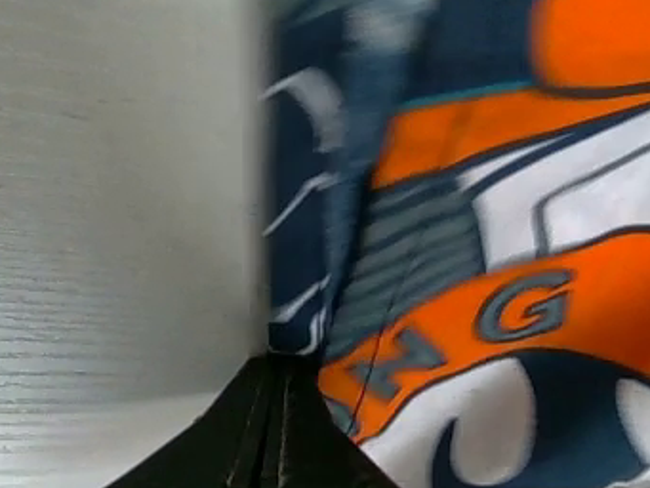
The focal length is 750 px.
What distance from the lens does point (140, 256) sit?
4.47 inches

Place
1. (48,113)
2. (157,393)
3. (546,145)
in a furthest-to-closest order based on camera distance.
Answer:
(157,393) → (546,145) → (48,113)

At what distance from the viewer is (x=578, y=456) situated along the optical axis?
7.03 inches

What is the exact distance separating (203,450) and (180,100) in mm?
45

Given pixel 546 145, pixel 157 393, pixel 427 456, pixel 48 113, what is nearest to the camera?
pixel 48 113

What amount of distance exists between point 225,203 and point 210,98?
0.062 feet

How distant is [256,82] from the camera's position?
3.80 inches

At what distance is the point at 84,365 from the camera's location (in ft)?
0.427

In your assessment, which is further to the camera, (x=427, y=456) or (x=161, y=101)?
(x=427, y=456)

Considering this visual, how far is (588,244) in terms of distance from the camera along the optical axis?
0.447 ft

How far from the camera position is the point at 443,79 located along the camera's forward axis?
10.5 centimetres

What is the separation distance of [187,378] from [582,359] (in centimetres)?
8.2

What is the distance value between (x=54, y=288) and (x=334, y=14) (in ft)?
0.193

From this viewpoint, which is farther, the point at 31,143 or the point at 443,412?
the point at 443,412

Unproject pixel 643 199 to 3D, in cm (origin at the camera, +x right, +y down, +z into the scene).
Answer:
(5.5, -0.8, 13.1)

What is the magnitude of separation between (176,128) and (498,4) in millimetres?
44

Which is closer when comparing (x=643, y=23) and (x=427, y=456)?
(x=643, y=23)

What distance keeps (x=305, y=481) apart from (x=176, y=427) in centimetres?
7.7

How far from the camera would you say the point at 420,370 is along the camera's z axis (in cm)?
15.1

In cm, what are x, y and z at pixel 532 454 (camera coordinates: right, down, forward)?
(4.9, 5.0, 17.5)

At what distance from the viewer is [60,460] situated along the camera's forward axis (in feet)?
0.502

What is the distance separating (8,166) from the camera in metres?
0.095

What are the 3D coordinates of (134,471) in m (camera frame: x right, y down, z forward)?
(-0.023, 0.027, 0.087)
